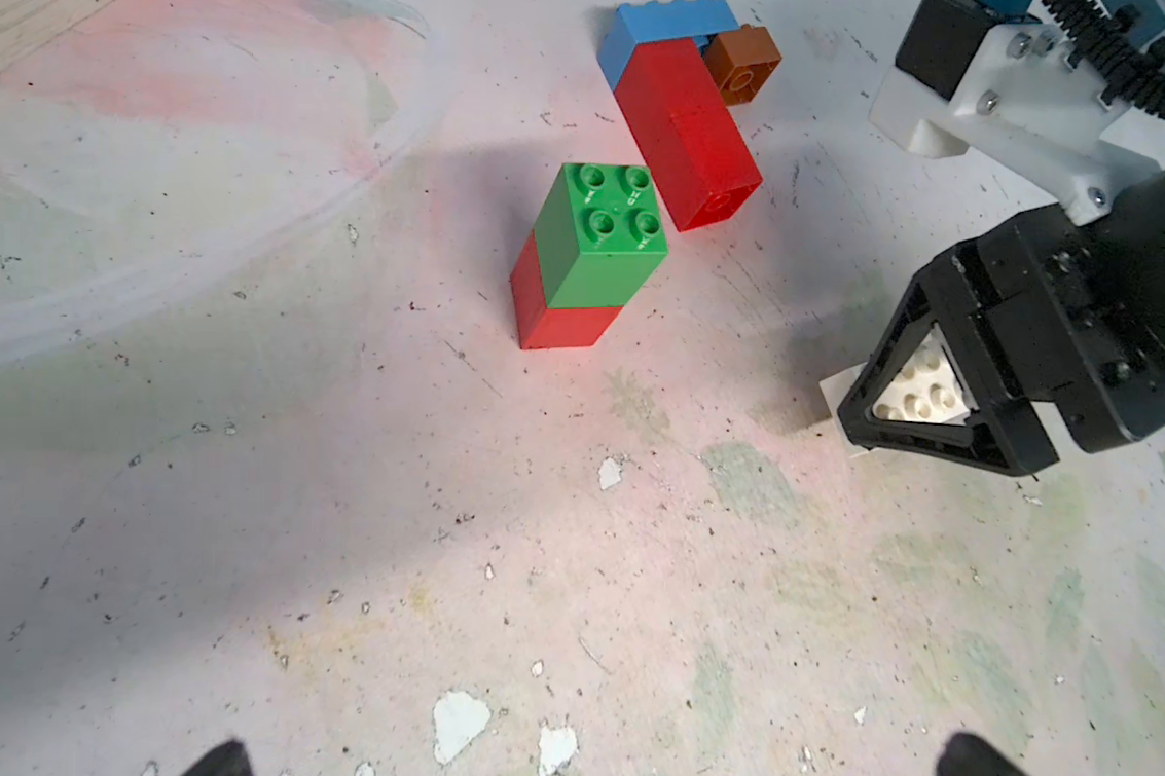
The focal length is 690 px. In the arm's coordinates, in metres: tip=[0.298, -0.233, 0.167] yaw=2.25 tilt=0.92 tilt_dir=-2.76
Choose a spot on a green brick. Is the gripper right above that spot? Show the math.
Green brick: pixel (601, 227)
Where the gripper would land: (429, 700)
Offset right in the image ≈ 0.032 m
Offset up in the image ≈ 0.131 m
Image right, in the arm's axes = (cos(yaw), sin(yaw)) = (cos(2.25), sin(2.25)) = (-0.628, 0.778)
Image up, in the arm's axes = (-sin(yaw), cos(yaw)) = (-0.778, -0.628)
Move = offset right × image right + offset up × image up = 0.032 × (-0.628, 0.778) + 0.131 × (-0.778, -0.628) = (-0.122, -0.057) m
Target = tip + move = (0.298, -0.233) + (-0.122, -0.057) = (0.176, -0.290) m
Length of the move = √((-0.122)² + (-0.057)²) = 0.135 m
Lined up (within 0.02 m)? 0.135 ≥ 0.02, so no
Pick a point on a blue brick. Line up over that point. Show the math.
Blue brick: pixel (690, 17)
Where the gripper would land: (429, 700)
Offset right in the image ≈ 0.095 m
Offset up in the image ≈ 0.278 m
Image right, in the arm's axes = (cos(yaw), sin(yaw)) = (cos(2.25), sin(2.25)) = (-0.628, 0.778)
Image up, in the arm's axes = (-sin(yaw), cos(yaw)) = (-0.778, -0.628)
Move = offset right × image right + offset up × image up = 0.095 × (-0.628, 0.778) + 0.278 × (-0.778, -0.628) = (-0.276, -0.101) m
Target = tip + move = (0.298, -0.233) + (-0.276, -0.101) = (0.022, -0.334) m
Length of the move = √((-0.276)² + (-0.101)²) = 0.294 m
Lined up already (within 0.02 m)? 0.294 ≥ 0.02, so no
